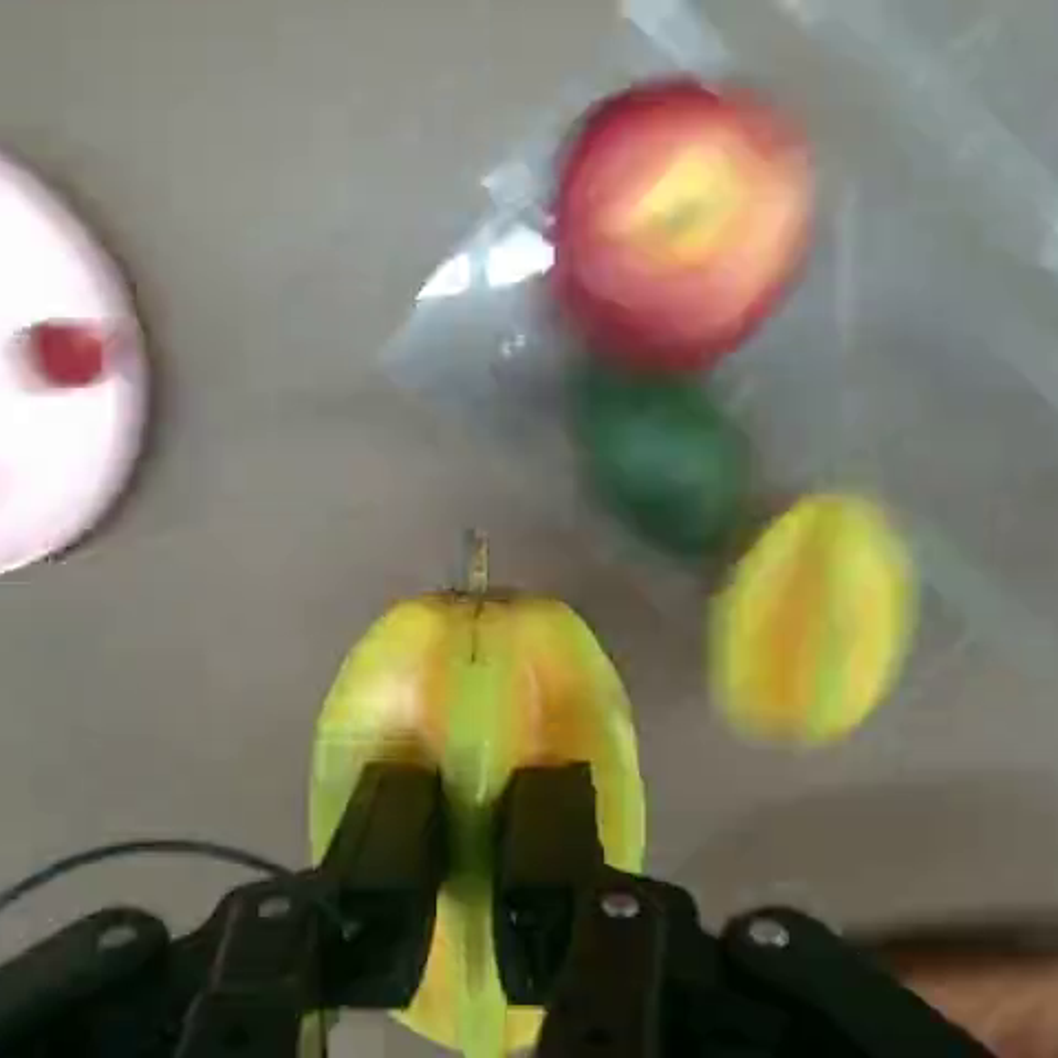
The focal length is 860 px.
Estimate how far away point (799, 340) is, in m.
0.378
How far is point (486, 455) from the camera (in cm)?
39.8
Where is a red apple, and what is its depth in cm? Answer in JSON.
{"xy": [684, 210], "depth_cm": 21.7}
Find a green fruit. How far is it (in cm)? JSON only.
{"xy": [664, 457], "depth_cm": 31.1}
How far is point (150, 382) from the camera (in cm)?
39.4
